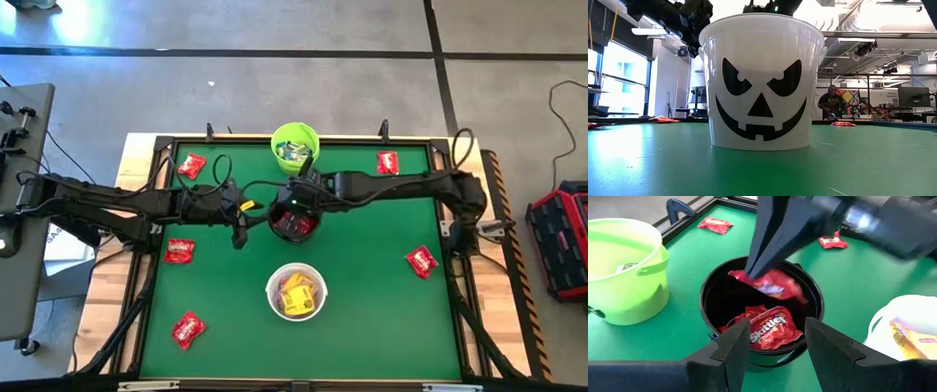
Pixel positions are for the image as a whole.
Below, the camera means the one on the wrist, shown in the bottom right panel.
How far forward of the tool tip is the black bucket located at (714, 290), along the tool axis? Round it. 12 cm.
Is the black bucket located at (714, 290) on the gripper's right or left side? Left.
